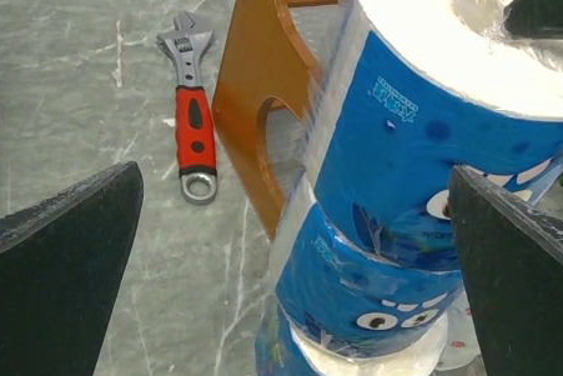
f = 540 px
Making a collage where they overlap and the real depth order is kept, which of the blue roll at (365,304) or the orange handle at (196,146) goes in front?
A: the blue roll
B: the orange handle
A
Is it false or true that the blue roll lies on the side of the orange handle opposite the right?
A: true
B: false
B
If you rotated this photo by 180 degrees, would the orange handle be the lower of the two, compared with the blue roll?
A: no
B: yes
B
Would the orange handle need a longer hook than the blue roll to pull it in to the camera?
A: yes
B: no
A
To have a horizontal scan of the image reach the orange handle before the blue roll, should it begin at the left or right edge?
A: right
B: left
B
